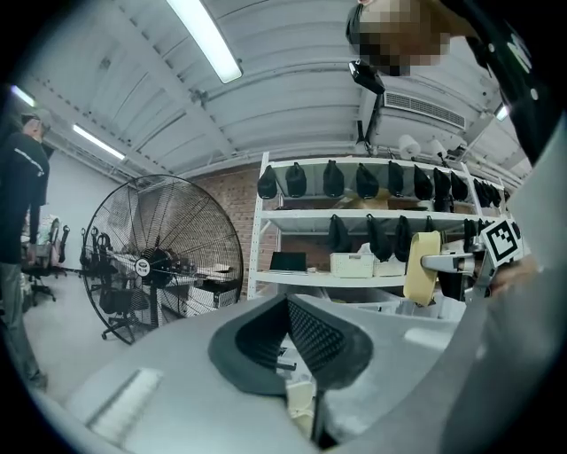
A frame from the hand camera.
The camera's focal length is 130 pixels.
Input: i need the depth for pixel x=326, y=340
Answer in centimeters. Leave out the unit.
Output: 6
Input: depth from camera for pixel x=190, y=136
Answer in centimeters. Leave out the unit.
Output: 166
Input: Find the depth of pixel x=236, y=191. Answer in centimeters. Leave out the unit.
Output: 181
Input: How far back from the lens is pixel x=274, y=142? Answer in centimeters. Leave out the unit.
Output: 189
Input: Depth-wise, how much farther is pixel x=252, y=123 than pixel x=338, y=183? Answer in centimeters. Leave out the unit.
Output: 78
